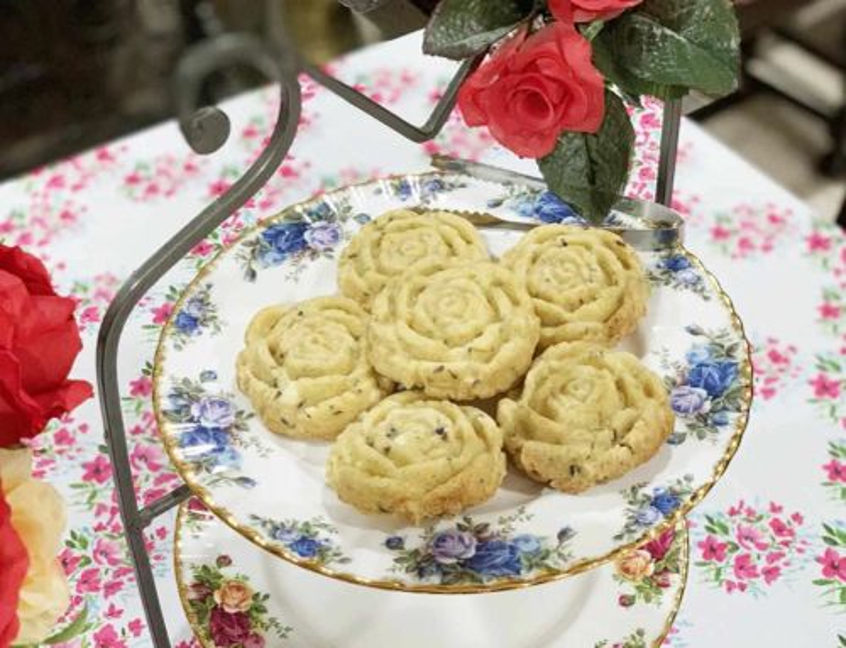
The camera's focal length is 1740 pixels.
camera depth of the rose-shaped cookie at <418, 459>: 0.590 m
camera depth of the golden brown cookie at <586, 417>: 0.603 m
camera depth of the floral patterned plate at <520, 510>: 0.597 m
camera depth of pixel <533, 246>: 0.663 m
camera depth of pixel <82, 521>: 0.755 m
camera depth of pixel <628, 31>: 0.582 m
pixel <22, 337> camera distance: 0.498 m
